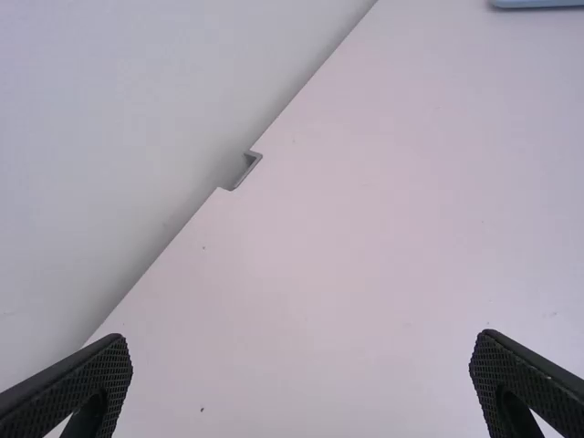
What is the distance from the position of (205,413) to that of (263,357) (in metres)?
0.067

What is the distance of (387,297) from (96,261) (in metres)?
0.321

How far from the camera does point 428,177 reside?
35.5 cm

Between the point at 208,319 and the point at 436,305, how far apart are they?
8.47 inches

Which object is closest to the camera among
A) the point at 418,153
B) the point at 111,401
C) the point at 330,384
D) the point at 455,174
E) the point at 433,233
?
the point at 111,401

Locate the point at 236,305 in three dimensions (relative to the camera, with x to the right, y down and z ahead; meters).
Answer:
(-0.062, 0.082, 0.353)

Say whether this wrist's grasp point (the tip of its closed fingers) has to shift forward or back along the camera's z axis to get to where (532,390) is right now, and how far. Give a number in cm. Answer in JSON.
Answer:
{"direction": "back", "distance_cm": 2.4}

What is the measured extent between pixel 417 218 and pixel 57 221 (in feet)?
1.170

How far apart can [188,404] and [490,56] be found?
495mm

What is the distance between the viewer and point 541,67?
1.249 feet

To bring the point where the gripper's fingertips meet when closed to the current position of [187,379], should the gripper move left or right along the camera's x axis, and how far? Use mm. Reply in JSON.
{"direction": "left", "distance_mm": 104}

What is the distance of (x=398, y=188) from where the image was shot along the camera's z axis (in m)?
0.361

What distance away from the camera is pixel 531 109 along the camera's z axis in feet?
1.167

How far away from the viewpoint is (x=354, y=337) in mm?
293

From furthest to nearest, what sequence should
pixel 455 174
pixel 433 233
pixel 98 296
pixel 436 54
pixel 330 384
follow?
pixel 436 54, pixel 98 296, pixel 455 174, pixel 433 233, pixel 330 384

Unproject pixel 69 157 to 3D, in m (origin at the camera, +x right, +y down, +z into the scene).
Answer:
(-0.227, -0.064, 0.348)

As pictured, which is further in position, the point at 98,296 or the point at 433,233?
the point at 98,296

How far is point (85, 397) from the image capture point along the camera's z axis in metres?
0.076

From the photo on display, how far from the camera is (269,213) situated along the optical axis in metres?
0.407

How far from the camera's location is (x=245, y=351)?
0.321 meters

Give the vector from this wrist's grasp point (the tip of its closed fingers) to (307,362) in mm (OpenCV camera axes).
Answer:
(6, 82, 200)

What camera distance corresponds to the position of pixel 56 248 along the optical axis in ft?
1.199

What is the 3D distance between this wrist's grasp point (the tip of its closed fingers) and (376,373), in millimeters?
203

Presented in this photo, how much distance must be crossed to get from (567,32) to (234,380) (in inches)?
19.96

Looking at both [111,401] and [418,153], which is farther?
[418,153]

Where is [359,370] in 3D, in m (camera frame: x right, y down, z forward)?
(0.046, 0.116, 0.277)

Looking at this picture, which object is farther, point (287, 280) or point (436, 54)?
point (436, 54)
